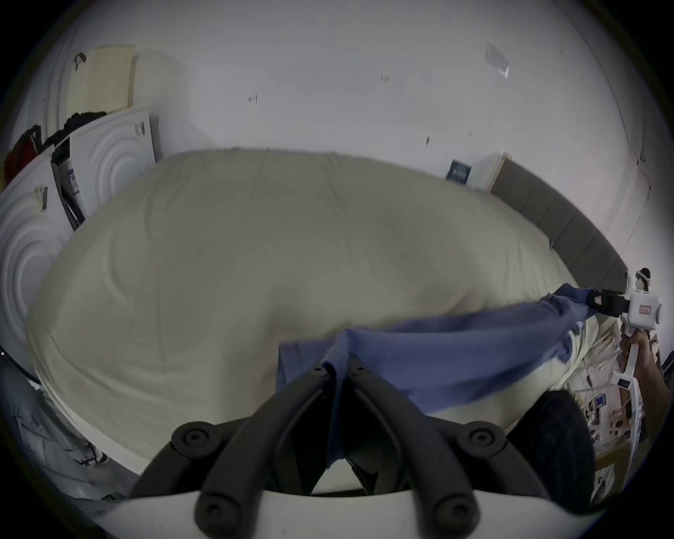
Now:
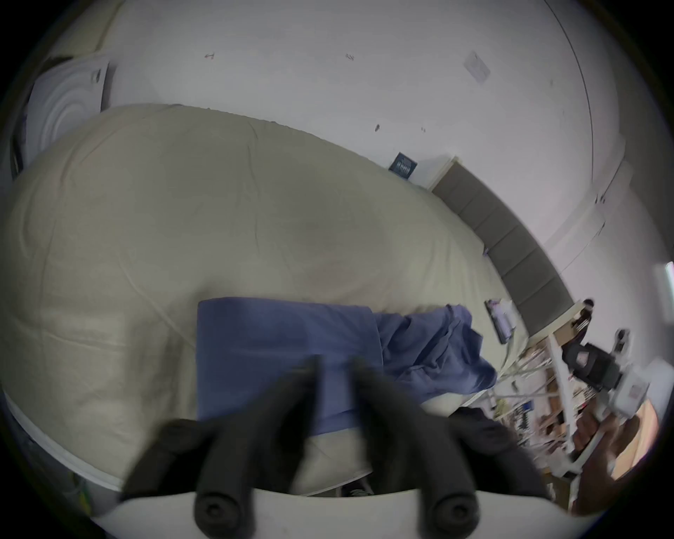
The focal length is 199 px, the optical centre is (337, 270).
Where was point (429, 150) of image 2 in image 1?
[479, 151]
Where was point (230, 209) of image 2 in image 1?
[343, 245]
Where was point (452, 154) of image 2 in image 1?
[501, 151]
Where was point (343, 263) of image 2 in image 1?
[443, 280]
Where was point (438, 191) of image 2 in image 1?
[496, 191]
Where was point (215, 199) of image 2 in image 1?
[326, 237]
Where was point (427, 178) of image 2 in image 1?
[482, 179]
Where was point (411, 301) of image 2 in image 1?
[500, 303]
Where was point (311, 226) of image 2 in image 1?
[410, 251]
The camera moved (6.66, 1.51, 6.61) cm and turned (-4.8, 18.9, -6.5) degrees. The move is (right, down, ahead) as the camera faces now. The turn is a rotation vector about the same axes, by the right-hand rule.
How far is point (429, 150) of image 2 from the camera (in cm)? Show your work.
Match in image 1: (479, 151)
Lens distortion: too large to triangulate
Estimated depth ≈ 109.4 cm
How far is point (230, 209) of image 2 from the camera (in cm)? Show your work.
Match in image 1: (343, 245)
Lens distortion: too large to triangulate
Estimated depth ≈ 27.2 cm
